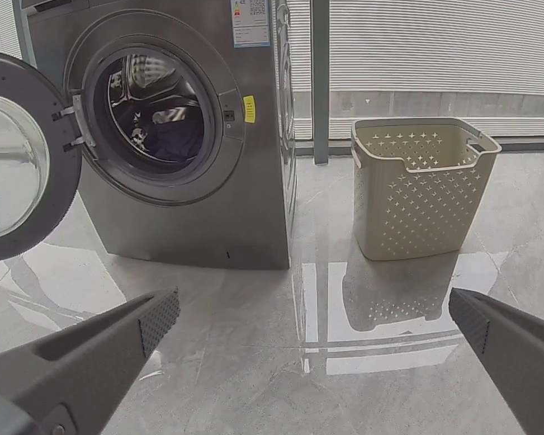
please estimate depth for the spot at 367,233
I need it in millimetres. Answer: about 782 mm
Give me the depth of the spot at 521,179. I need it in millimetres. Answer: about 1034 mm
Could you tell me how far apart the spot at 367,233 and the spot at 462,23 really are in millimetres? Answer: about 1067 mm
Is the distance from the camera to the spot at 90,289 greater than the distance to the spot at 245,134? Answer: yes
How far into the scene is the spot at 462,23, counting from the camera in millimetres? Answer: about 921 mm
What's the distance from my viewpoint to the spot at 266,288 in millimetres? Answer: about 806 mm
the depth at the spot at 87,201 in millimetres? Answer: about 778 mm
